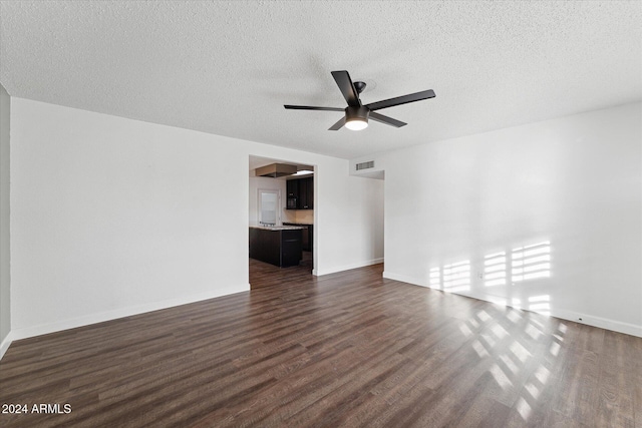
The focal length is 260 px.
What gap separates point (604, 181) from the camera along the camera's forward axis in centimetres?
310

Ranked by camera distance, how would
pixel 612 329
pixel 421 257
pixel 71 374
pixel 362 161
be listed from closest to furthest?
pixel 71 374, pixel 612 329, pixel 421 257, pixel 362 161

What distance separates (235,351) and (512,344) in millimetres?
2778

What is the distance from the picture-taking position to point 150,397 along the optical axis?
1.89 metres

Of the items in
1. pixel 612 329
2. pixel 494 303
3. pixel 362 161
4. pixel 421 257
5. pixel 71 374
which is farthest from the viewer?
pixel 362 161

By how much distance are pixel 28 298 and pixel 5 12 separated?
2764 mm

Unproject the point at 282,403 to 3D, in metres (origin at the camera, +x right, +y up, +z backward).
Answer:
(-0.27, -1.33, -1.83)

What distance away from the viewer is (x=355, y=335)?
285cm

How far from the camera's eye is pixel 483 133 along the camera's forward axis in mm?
4059

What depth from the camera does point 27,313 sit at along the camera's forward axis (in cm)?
282

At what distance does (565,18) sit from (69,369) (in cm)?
458

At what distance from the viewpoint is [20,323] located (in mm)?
2781

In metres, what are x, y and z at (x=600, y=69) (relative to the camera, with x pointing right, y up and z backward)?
(2.43, 1.26, -2.27)

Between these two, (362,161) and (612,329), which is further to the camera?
(362,161)

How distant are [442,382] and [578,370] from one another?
1226mm

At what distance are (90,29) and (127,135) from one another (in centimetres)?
193

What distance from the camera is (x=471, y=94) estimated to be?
275cm

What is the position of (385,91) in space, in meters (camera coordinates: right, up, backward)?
(0.66, 1.25, -2.66)

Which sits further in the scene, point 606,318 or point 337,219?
point 337,219

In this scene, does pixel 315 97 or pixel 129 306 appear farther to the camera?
pixel 129 306

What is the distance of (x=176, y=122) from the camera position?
11.8 ft

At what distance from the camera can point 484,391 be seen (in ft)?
6.41

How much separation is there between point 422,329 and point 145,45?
373 cm
